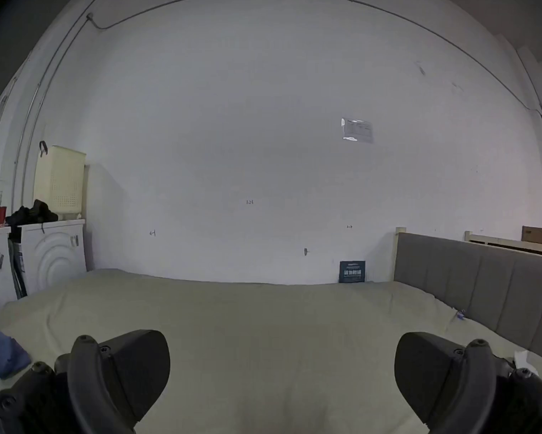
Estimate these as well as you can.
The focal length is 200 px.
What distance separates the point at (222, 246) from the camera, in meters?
I'd estimate 1.179 meters.
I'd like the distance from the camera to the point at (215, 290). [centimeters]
97.0 centimeters.
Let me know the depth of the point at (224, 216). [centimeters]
Maybe 118.0 centimeters.
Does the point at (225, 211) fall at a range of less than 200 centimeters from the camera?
Yep.
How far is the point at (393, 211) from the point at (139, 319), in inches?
I'd say 58.4 inches.
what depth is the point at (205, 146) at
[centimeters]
Approximately 118.1 centimeters.
